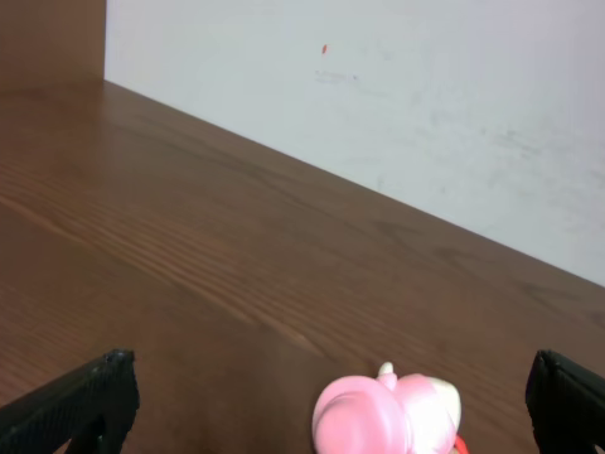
How much distance separates the camera from pixel (217, 209)? -> 18.6in.
Is the camera more than 30in away from pixel (58, 168)? -> No.
please estimate depth for pixel (593, 339) -> 17.8in.
If I'm looking through this camera, how far away is pixel (116, 294)? -> 13.0in.
Camera distance of pixel (95, 353)? -> 11.1in.
How far is pixel (494, 312) from where the picture was taken? -> 17.6in.
Distance of pixel (95, 353) relative to pixel (116, 294)? -> 2.3in.
Length of the straight line joining pixel (344, 353) and pixel (58, 168)? -> 14.3in.
